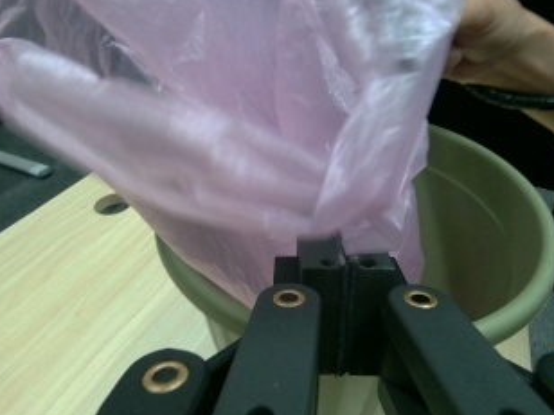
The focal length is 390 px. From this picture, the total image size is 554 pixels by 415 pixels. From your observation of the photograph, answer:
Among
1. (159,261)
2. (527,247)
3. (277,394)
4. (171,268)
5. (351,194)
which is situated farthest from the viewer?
(159,261)

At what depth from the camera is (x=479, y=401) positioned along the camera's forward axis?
48 millimetres

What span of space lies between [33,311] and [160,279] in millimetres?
124

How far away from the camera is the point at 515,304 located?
0.514 feet

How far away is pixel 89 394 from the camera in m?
0.328

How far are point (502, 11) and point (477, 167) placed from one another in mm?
97

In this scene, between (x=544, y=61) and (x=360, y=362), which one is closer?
(x=360, y=362)

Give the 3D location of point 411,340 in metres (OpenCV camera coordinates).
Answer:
(0.022, 0.022, 0.063)

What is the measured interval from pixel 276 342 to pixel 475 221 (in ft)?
0.808

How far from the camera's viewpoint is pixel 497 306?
219 mm

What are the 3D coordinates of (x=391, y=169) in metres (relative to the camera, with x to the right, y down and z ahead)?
(0.030, -0.010, 0.099)

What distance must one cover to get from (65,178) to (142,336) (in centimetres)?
161.3

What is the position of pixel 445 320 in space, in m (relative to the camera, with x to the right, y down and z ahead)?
(0.029, 0.020, 0.066)

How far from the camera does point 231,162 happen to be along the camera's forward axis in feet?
0.378

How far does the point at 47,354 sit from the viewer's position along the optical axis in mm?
357

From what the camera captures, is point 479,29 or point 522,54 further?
point 522,54

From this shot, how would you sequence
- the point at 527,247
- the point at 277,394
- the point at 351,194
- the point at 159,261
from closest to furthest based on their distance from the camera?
the point at 277,394 → the point at 351,194 → the point at 527,247 → the point at 159,261

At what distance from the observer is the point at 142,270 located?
0.439 meters

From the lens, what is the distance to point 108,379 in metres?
0.338

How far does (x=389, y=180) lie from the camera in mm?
100

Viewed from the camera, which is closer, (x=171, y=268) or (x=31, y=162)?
(x=171, y=268)

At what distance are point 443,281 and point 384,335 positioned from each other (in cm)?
24.2

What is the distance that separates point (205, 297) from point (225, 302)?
0.010m
